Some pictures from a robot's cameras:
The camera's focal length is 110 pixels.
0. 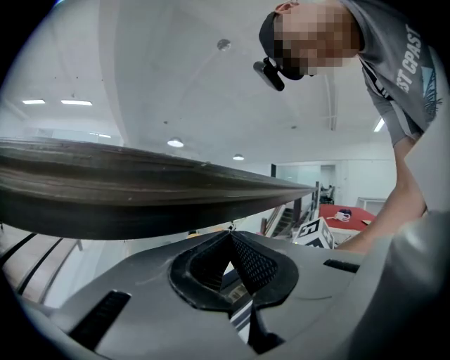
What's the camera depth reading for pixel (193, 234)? The camera is 5715mm from pixel (193, 234).
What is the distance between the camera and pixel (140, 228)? Pixel (140, 228) sits about 133mm away.
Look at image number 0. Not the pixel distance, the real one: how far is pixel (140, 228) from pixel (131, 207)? I'd say 37mm.
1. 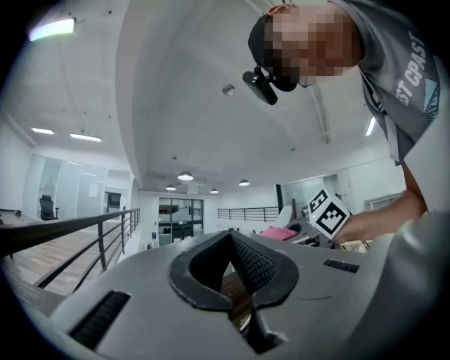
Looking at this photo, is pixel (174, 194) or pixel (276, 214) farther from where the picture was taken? Pixel (174, 194).
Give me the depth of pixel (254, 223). 6648mm or so.
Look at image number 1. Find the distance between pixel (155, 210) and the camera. About 6291mm.
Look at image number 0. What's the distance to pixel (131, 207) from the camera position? Close to 134mm.
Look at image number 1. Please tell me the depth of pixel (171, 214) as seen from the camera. It's about 7216mm away.
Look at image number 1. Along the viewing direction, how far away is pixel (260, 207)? About 6419mm from the camera.
